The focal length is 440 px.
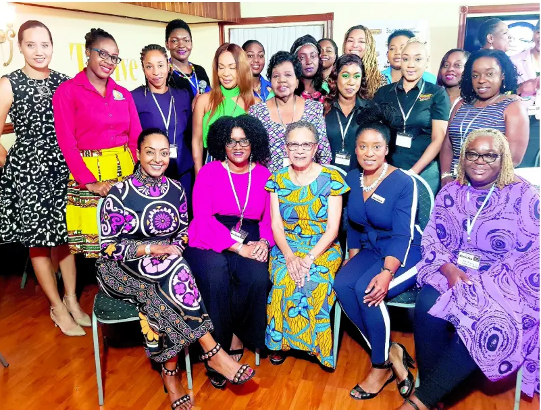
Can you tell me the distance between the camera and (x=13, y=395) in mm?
2438

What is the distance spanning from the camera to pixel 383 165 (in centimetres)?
260

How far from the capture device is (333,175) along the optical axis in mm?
2626

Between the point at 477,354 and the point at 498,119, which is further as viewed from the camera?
the point at 498,119

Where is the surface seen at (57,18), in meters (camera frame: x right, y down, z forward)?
(-2.28, -2.00, 4.70)

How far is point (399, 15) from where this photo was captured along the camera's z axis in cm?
611

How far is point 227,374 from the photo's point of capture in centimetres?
233

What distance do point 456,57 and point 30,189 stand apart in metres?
3.37

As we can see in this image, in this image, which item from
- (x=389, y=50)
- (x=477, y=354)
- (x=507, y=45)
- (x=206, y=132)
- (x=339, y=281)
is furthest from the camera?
(x=507, y=45)

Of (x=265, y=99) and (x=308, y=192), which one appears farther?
(x=265, y=99)

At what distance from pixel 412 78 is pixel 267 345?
2.09 meters

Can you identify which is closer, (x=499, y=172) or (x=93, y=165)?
(x=499, y=172)

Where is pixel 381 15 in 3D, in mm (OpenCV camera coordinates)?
(1579, -2678, 6185)

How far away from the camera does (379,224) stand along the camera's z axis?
2.56 m

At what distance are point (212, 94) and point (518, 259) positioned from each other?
2160 millimetres

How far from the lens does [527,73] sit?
3.86 m

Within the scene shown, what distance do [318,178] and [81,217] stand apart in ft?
5.12

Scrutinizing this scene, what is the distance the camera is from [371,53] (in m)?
3.69

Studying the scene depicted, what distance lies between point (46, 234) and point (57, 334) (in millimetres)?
758

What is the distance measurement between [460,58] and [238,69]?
1880mm

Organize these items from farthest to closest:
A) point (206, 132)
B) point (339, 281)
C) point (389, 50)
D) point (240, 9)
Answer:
point (240, 9), point (389, 50), point (206, 132), point (339, 281)

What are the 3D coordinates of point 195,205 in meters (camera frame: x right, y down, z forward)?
(-0.46, 0.00, 2.70)

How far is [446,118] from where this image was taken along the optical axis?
3.01m
